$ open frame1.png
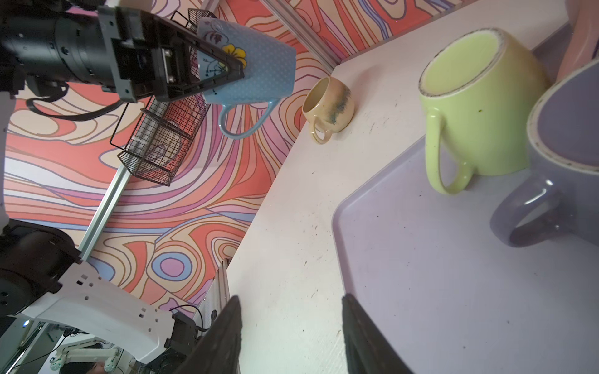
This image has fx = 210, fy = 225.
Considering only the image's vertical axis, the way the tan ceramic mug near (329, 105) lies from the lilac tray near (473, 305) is up.
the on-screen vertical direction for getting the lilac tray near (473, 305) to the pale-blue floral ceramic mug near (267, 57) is up
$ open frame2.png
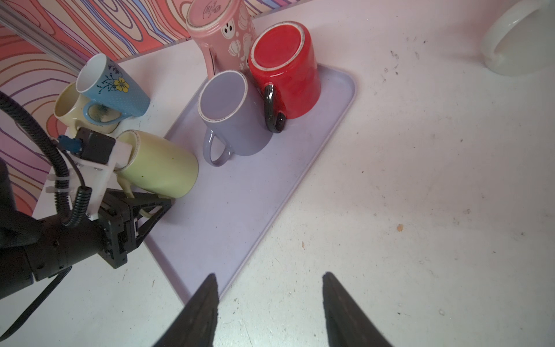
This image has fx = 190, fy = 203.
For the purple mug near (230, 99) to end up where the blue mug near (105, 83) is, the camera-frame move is 9.9in to the left, 2.7in up and 4.5in forward.
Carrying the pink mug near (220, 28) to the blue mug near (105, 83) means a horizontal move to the left in the frame.
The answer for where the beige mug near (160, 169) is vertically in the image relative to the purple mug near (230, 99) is down.
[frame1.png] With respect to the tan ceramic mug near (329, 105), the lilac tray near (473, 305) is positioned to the right in the frame.
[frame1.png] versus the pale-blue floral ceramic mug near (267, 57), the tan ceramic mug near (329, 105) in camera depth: farther
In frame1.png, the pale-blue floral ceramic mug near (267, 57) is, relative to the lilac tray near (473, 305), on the left.
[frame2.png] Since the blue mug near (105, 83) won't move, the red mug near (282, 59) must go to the left in the image to meet it.
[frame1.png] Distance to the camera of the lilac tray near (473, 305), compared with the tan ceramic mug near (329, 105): closer.
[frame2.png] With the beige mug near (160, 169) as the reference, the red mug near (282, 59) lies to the right in the picture.
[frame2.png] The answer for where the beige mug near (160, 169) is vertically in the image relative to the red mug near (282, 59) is down.
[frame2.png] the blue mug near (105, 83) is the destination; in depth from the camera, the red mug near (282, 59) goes farther
